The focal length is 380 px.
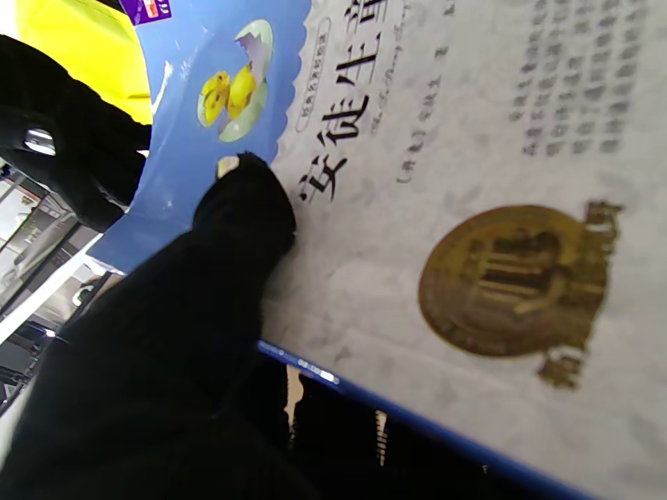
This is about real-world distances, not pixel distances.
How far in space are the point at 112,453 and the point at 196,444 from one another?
1.1 cm

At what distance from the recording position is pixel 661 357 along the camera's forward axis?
0.054m

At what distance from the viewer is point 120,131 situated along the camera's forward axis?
281 mm

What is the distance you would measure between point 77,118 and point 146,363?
0.279 meters

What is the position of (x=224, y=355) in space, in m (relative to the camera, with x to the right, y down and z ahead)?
(-0.020, 0.020, 0.071)

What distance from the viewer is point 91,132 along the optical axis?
0.274m

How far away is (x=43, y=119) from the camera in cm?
26.0

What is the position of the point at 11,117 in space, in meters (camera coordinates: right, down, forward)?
(-0.210, -0.087, 0.256)

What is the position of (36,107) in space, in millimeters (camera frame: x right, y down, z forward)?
(-199, -96, 263)

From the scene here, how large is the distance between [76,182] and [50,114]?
4.7 cm

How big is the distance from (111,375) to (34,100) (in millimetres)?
292

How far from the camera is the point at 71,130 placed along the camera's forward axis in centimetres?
26.6

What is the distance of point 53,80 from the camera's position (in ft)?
0.906

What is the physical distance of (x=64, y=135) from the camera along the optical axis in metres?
0.262

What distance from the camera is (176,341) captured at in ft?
0.219

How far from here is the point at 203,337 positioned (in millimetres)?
70
